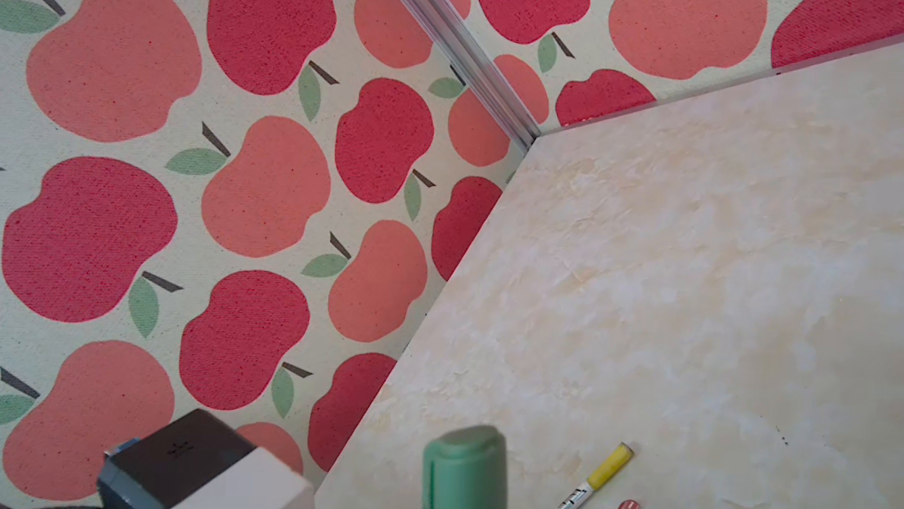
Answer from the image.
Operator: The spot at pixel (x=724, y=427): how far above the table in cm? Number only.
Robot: 0.0
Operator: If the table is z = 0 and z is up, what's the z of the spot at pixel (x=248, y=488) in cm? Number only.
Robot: 28.9
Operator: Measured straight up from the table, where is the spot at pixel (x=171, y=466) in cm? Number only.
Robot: 30.4
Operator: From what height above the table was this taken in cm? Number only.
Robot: 33.9
